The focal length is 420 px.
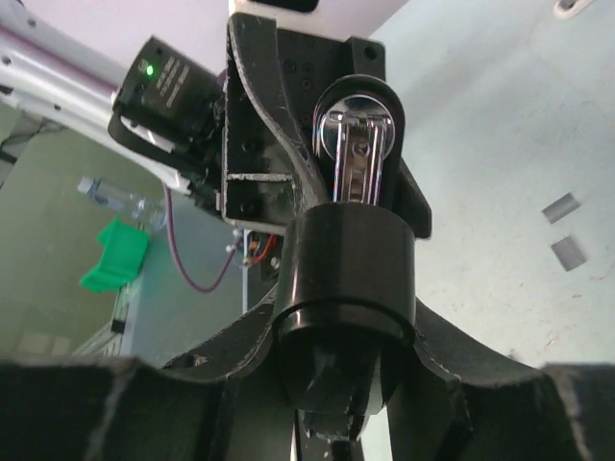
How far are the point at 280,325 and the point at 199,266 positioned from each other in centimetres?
67.5

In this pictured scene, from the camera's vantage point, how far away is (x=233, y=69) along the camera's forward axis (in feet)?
0.638

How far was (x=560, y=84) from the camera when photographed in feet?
1.203

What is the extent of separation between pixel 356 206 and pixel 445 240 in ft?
1.017

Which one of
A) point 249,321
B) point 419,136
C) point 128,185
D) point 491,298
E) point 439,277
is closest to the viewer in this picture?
point 249,321

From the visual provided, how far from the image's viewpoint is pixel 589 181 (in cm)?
31.1

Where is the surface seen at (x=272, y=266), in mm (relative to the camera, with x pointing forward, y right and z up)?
(565, -46, -48)

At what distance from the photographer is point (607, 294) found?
0.892ft

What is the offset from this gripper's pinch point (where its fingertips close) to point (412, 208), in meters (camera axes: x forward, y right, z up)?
(0.015, 0.030, 0.026)

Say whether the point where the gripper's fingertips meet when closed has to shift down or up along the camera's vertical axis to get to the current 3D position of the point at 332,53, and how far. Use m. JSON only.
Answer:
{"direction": "up", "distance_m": 0.112}

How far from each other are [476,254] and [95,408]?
1.211ft

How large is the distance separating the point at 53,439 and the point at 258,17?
199mm

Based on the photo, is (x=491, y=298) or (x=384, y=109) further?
(x=491, y=298)

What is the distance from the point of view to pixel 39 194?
137.2cm

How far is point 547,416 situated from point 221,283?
65.3 centimetres

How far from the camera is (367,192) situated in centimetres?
14.1

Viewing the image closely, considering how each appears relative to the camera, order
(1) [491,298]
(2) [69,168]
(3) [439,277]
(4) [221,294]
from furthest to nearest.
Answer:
(2) [69,168] > (4) [221,294] > (3) [439,277] > (1) [491,298]

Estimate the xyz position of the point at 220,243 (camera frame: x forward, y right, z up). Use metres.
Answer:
(0.724, -0.146, -0.022)

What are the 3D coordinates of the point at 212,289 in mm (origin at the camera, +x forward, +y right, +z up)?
(653, -143, -91)

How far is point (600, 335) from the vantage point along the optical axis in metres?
0.266

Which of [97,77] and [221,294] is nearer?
[97,77]

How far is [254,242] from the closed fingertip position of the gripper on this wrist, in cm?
49.1

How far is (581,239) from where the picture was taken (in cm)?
29.9

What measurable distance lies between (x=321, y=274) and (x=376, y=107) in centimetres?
8.3

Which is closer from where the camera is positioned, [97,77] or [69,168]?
[97,77]

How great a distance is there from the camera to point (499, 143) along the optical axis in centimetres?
39.1

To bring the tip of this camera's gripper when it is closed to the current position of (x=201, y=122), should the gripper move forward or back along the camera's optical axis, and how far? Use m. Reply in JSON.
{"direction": "forward", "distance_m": 0.136}
